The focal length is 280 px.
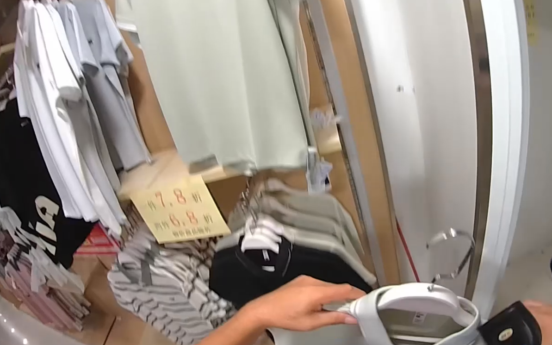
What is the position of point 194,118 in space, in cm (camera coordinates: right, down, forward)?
(-20.1, -12.4, 65.8)

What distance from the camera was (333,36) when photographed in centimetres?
81.8

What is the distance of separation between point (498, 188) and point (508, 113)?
207 millimetres

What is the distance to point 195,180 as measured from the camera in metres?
0.79

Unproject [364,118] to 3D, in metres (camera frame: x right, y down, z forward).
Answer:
(0.307, -0.186, 0.934)

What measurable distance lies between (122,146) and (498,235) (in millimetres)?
1286

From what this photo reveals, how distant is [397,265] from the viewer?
4.343 ft

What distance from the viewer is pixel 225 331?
0.38 metres

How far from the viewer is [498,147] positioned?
1.598 feet

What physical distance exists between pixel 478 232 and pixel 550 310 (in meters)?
0.50

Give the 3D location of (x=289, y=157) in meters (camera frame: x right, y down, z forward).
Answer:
(0.028, -0.033, 0.608)

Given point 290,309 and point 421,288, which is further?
point 290,309

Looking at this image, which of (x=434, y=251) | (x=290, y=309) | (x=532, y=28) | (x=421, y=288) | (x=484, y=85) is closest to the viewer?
(x=421, y=288)

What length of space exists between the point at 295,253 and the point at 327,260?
3.99 inches

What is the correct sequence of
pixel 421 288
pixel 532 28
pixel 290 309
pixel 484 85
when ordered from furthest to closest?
1. pixel 532 28
2. pixel 484 85
3. pixel 290 309
4. pixel 421 288

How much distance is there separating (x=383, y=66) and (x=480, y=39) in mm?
567

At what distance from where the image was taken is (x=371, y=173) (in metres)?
1.06

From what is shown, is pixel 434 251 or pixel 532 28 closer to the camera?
pixel 532 28

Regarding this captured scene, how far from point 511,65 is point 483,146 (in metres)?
0.21

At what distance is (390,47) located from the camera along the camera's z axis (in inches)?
35.17

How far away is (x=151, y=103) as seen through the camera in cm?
104.1

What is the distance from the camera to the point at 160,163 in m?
0.97
